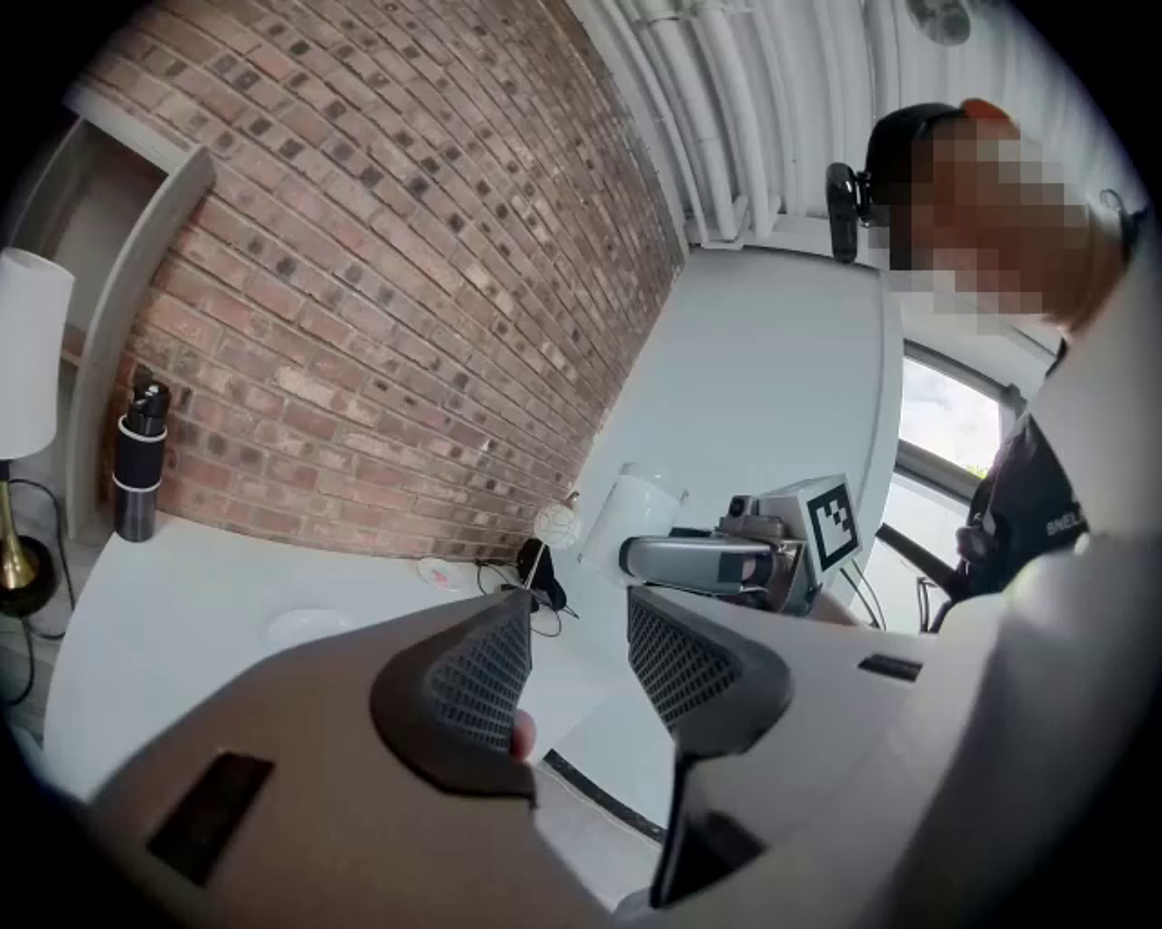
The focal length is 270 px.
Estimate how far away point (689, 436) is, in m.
1.079
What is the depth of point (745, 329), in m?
1.096
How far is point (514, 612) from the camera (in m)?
0.100
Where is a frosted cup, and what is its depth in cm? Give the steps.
Location: (643, 505)
Endpoints: (607, 577), (660, 472)
Size in pixels = √((660 − 607)² + (577 − 472)²) = 118 px
Real size ≈ 7.9 cm
Distance = focal length × real size ÷ size in pixels = 270 × 7.9 ÷ 118 = 18.1 cm
